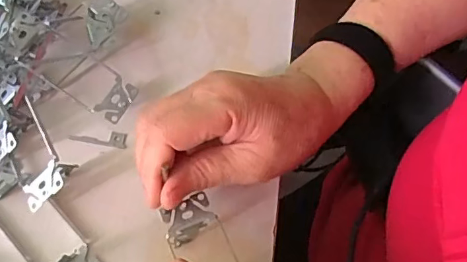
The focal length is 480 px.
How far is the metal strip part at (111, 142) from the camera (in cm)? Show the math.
Edges: (69, 136), (127, 145)
Real size ≈ 4.4 cm
Size in the image = √((127 - 69)² + (145 - 136)²) = 59 px
Distance = focal length · real size / size in the image = 480 · 4.4 / 59 = 35.8 cm
